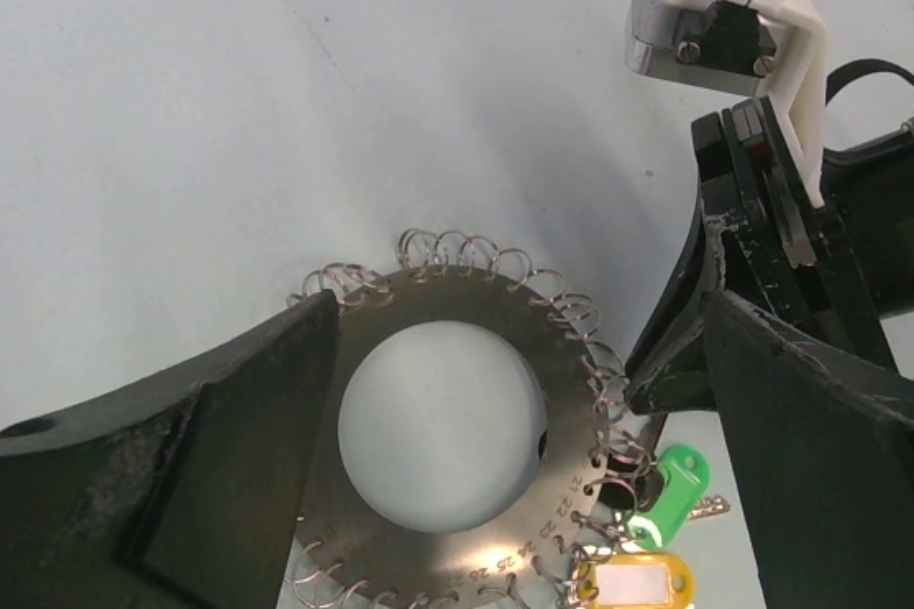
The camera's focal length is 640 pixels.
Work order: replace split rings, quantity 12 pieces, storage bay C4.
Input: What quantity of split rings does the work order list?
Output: 12 pieces
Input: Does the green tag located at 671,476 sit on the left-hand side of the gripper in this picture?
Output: No
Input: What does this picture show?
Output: Black gripper fingers are held over a flat metal ring with small wire loops around its rim and key tags at the lower right, on a pale surface.
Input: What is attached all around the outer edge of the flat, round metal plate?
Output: Small wire rings
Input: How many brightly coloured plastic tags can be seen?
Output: There are two brightly coloured plastic tags.
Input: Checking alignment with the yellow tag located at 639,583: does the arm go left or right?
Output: right
